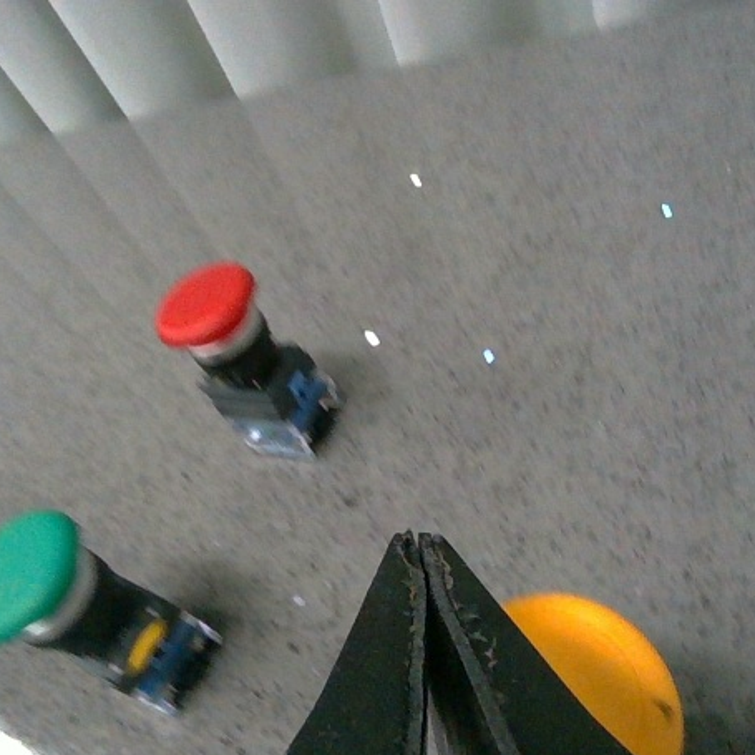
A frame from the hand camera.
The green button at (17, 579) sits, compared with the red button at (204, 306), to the left in the photo.
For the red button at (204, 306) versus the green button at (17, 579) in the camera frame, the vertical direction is up.
